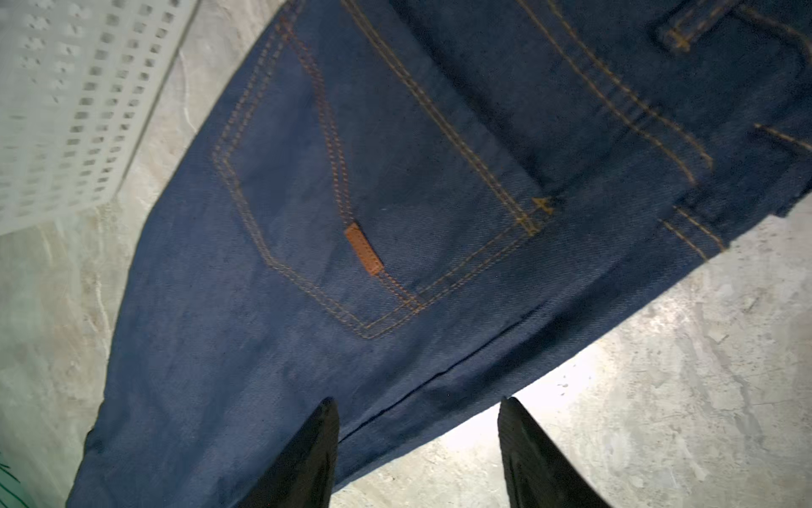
Could you tell me how far to the left or right the white perforated basket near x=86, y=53 is from the fingers, in mm? Leave out the unit. Positive means right. -> -175
Relative to the claw's center line in the wrist camera, how far up or down is the white perforated basket, in mm? Leave out the unit. Positive means down. -> -108
How far into the scene is the white perforated basket, counting from the camera, in mm? Leave out the unit. -> 152
